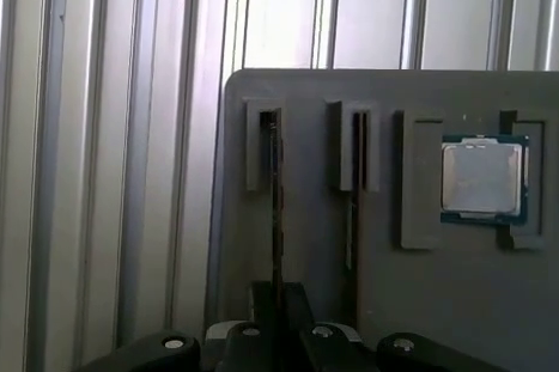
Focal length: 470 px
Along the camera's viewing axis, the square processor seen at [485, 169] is 19cm out.
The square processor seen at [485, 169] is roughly 3cm across.
